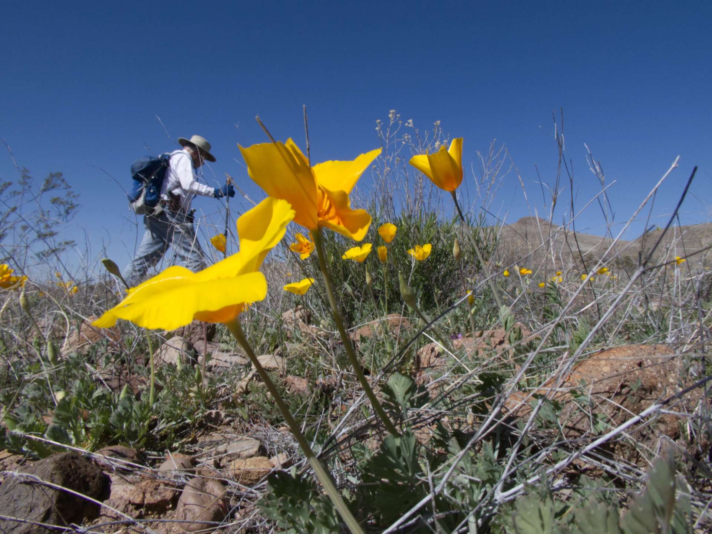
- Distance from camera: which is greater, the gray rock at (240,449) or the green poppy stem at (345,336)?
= gray rock
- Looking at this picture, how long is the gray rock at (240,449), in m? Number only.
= 0.06
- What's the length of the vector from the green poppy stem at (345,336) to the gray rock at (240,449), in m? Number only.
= 0.30
